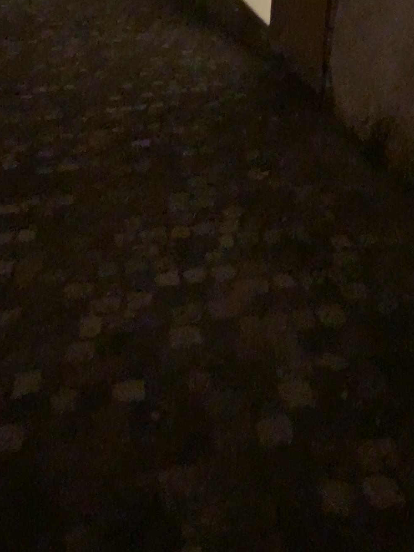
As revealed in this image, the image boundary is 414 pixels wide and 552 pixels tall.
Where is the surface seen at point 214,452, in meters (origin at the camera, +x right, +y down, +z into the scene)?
(0.02, 0.42, 1.60)

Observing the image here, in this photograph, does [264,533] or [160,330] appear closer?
[264,533]

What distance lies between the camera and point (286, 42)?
3843mm

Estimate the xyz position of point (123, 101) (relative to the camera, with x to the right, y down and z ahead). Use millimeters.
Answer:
(-468, -977, 3673)

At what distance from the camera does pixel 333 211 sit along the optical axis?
253 cm

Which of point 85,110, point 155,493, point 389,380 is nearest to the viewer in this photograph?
point 155,493

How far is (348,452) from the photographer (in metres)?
1.57

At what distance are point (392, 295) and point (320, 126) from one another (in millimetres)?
1435

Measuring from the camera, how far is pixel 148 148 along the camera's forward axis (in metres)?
3.10

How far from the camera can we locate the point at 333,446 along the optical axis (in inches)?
62.4

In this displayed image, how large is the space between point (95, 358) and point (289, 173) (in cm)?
133

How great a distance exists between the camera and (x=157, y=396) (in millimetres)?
1731

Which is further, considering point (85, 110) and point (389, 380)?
point (85, 110)

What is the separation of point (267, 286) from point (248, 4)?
3140 mm

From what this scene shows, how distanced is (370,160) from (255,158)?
19.8 inches

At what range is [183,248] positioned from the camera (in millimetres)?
2337

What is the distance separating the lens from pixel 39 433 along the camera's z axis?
1651 millimetres

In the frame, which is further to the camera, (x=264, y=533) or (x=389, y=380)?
(x=389, y=380)

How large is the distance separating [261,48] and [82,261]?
2.63 m

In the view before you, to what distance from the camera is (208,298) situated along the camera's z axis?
2.08 metres

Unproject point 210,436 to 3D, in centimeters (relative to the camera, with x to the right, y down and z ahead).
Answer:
(1, 39, 163)

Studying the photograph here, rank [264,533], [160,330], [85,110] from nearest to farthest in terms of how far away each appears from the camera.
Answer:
[264,533] < [160,330] < [85,110]

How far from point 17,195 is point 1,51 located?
247 centimetres
